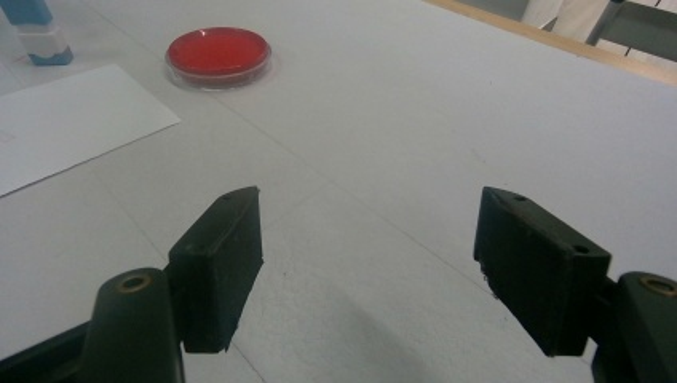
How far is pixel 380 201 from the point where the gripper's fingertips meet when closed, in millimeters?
79

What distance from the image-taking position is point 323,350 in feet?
0.45

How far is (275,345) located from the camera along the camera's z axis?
0.14m

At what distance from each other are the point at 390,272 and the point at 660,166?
205 millimetres

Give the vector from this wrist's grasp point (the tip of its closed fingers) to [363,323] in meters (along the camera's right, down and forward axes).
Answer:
(0.002, 0.048, 0.031)

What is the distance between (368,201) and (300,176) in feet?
0.14

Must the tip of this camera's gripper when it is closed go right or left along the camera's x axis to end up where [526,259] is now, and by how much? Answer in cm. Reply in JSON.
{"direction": "right", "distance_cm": 3.3}

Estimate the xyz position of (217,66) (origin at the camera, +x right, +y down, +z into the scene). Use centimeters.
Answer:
(-8.7, -9.1, 25.2)

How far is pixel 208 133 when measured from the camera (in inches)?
8.71

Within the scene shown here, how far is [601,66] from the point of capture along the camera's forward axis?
12.48 inches

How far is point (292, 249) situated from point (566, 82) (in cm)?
27.9

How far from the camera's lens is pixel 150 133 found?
0.714ft

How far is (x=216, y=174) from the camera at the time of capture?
0.20 meters

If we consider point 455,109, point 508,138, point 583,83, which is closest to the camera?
point 508,138

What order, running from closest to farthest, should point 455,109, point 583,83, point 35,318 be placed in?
point 35,318
point 455,109
point 583,83

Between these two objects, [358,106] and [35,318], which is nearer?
[35,318]

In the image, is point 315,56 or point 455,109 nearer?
point 455,109

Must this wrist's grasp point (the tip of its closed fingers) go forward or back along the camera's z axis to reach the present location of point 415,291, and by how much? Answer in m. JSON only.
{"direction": "forward", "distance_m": 0.043}

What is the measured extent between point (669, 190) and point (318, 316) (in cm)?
22.8

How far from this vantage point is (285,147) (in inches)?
8.50

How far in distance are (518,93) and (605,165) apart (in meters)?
0.09

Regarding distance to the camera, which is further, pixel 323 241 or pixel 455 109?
pixel 455 109

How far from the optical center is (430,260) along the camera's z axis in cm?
16.6

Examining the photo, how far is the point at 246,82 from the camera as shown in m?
0.26

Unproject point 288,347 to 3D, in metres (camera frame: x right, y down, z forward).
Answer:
(-0.019, 0.061, 0.135)

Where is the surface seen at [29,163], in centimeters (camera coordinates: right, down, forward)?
(-17.3, -1.5, 19.3)
